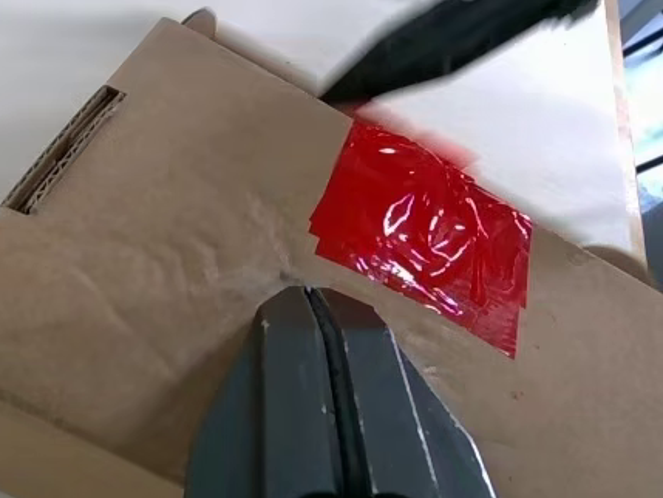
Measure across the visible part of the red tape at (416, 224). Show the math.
Actual size ≈ 4.7 cm
Endpoints: (331, 179), (526, 282)
Size in the image = √((526 - 331)² + (282 - 179)²) = 221 px
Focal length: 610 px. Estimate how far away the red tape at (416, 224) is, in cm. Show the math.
Depth = focal length · actual size / size in the image = 610 · 4.7 / 221 = 13.0 cm
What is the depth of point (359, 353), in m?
0.07
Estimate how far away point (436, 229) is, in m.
0.13
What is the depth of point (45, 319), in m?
0.09
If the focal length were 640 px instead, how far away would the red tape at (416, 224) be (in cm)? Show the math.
Depth = focal length · actual size / size in the image = 640 · 4.7 / 221 = 13.6 cm
